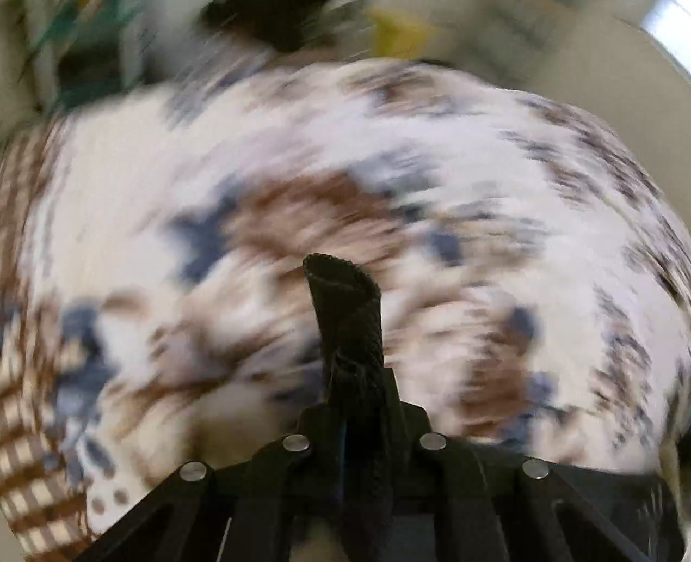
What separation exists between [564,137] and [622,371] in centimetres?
54.7

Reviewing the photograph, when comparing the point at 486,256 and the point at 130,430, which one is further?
the point at 486,256

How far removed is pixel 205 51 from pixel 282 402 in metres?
0.95

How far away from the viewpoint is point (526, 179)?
0.42m

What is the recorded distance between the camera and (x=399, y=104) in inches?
16.55

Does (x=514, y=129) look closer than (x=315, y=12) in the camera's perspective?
Yes

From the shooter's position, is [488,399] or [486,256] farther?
[486,256]

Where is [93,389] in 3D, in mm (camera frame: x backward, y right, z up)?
(-163, -165, -69)

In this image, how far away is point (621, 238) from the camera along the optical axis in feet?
1.56

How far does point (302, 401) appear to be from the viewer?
0.662 ft

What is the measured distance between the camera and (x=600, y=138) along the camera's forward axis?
75.7 centimetres

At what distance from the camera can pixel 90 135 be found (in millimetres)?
263

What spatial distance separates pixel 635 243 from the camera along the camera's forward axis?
1.638ft

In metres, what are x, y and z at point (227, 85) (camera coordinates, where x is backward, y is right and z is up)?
(-0.349, -0.149, 0.245)

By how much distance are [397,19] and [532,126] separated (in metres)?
0.83

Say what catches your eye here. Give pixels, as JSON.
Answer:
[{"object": "dark sock", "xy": [349, 312]}]

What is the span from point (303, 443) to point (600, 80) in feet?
5.73

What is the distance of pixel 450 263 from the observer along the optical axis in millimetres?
292
